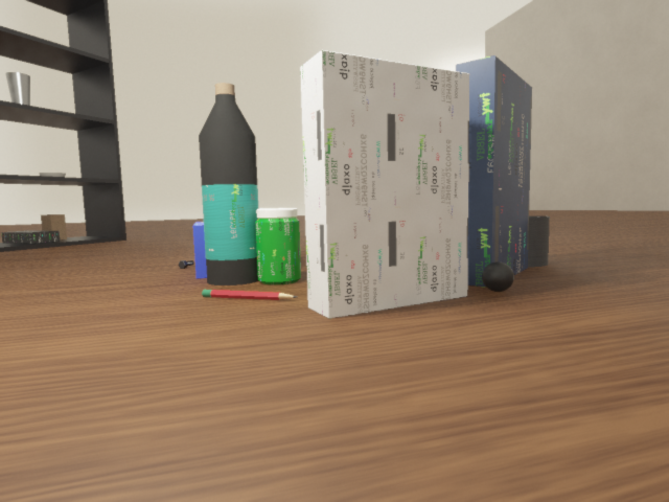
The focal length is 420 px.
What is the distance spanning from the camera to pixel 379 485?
17.8cm

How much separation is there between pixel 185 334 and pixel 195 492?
0.790 ft

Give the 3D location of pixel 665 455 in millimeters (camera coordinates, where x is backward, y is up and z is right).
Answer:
(-194, -95, 154)

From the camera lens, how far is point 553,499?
16.7 cm

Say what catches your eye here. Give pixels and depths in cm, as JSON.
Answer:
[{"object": "ball", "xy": [498, 276], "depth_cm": 53.4}, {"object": "bottle", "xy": [229, 192], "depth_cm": 63.1}, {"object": "box", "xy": [384, 183], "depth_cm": 45.9}]

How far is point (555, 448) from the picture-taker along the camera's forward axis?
0.202 m

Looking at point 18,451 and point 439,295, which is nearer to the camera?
point 18,451

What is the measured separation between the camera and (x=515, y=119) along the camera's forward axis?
2.085ft

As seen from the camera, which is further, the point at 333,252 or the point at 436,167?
the point at 436,167

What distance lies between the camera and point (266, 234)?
0.629 metres

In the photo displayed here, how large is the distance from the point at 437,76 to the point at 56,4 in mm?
1795

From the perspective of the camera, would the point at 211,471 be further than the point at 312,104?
No

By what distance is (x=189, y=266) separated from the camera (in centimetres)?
87.8

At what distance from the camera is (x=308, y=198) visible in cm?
46.7

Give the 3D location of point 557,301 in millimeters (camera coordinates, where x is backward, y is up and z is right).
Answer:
(-492, -60, 263)

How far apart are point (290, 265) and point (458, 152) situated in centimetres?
29.2

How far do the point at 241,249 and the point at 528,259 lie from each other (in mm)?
505

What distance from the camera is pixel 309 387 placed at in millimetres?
276
